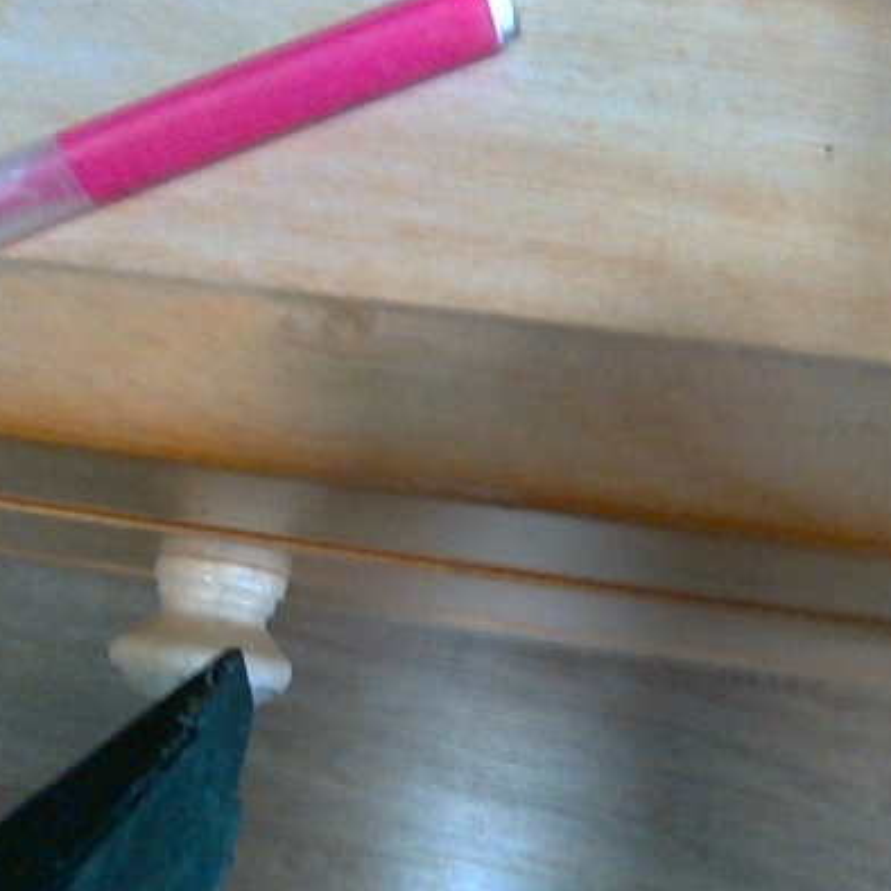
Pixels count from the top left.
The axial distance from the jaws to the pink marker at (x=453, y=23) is 13cm.
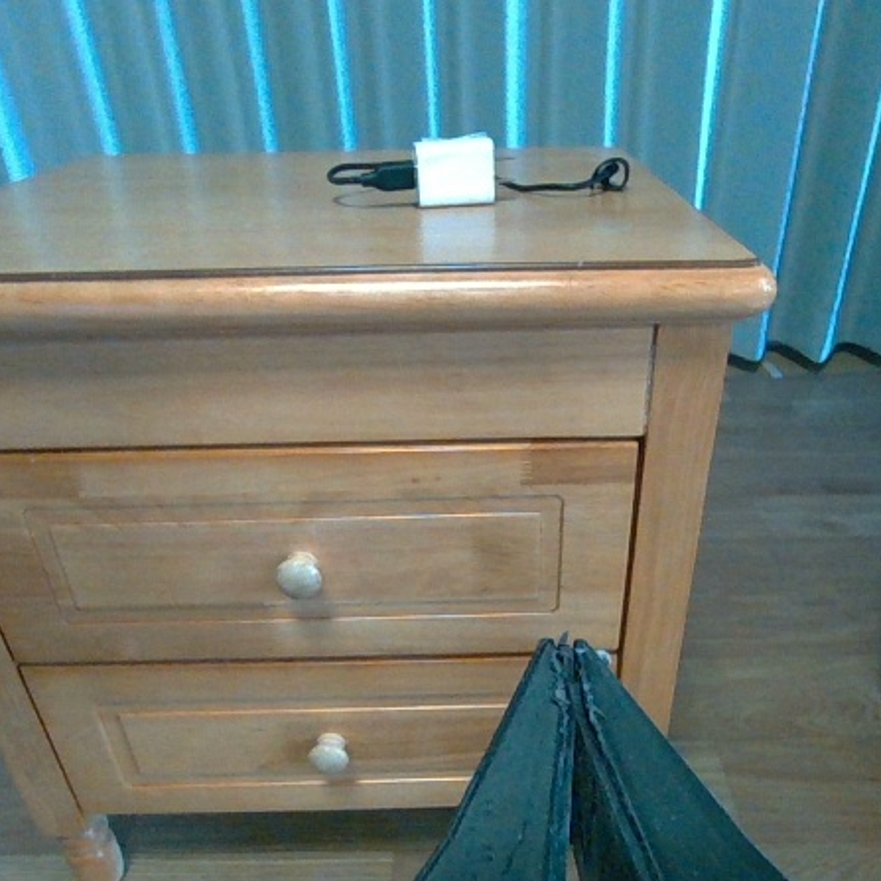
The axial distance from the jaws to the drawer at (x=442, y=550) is 28cm.
